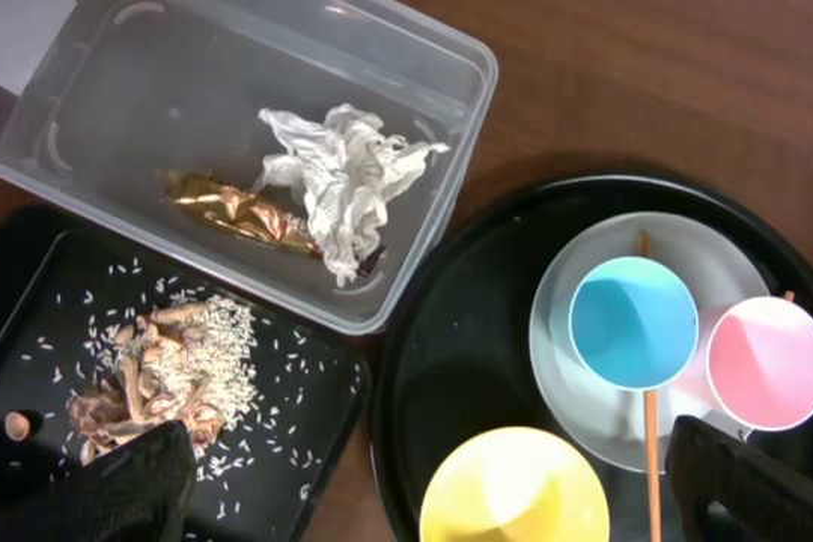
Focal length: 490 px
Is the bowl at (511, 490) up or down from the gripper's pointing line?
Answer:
down
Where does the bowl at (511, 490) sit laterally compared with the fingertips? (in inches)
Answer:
2 right
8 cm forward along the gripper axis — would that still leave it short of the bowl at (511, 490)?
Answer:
yes
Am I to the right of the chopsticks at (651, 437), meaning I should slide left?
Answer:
no
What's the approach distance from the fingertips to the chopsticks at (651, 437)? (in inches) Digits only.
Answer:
7
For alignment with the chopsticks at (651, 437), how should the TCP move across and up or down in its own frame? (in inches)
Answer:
6 right, then 7 down
